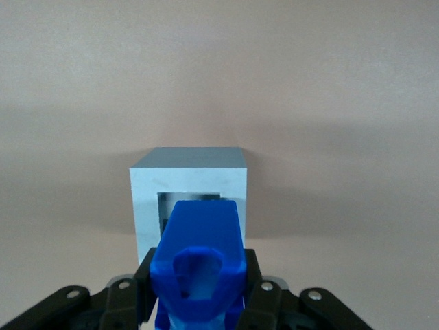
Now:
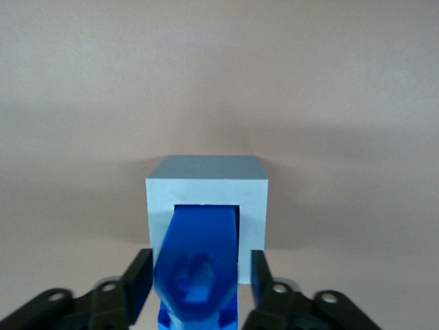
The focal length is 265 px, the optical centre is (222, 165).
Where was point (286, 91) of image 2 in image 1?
[268, 84]
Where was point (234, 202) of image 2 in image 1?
[215, 190]
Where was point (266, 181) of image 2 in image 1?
[245, 169]
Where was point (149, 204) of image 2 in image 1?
[134, 193]
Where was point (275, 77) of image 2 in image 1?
[257, 70]
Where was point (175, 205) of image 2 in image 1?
[159, 194]
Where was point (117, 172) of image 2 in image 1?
[107, 164]
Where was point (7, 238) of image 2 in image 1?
[2, 230]
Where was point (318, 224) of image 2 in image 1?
[304, 213]
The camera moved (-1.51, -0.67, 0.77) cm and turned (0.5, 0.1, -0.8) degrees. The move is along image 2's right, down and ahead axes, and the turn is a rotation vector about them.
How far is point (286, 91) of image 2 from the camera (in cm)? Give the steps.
Match in image 1: (268, 84)
Lens distortion: small
With the camera's turn undone = (268, 84) rotated by (-0.5, -0.1, 0.8) degrees = (269, 87)
Shift in x = 269 − 286 = -17 px
Pixels from centre = 269 − 222 = 47 px
Depth = (focal length × move right − pixels from centre × move ahead) ÷ shift = (265 × (-1.51) − 47 × 0.77) ÷ (-17) = (-400.15 − 36.19) ÷ (-17) = -436.34 ÷ (-17) = 25.7 cm
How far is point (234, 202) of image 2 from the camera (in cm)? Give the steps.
Match in image 1: (215, 190)
Lens distortion: small
With the camera's turn undone = (215, 190) rotated by (-0.5, -0.1, 0.8) degrees = (214, 192)
Shift in x = 214 − 234 = -20 px
Pixels from centre = 214 − 222 = -8 px
Depth = (focal length × move right − pixels from centre × move ahead) ÷ shift = (265 × (-1.51) − (-8) × 0.77) ÷ (-20) = (-400.15 − (-6.16)) ÷ (-20) = -393.99 ÷ (-20) = 19.7 cm
